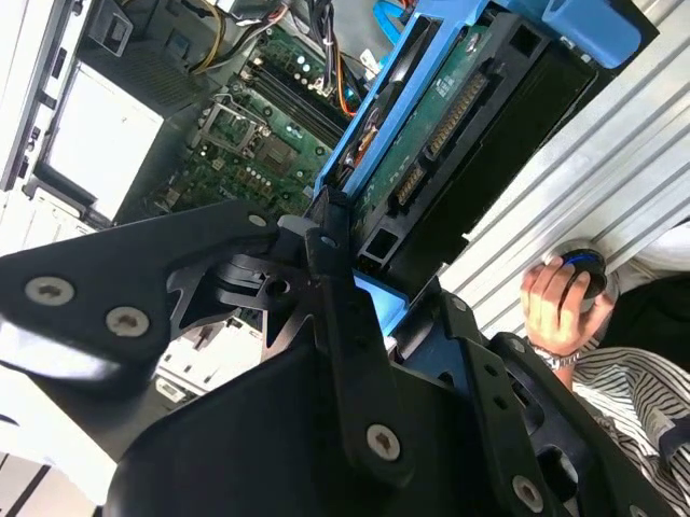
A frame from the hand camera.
Compute the norm of the vector from point 77,337 to point 327,80. Use cm. Round it.
approximately 42 centimetres
How far is point 578,463 from where the picture was taken in cm? Round it.
approximately 9 centimetres
Taking 4 centimetres as the threshold, is point 96,329 beyond it from the camera?
yep
Point 327,80 and point 382,143: which one is nearer to the camera?
point 382,143
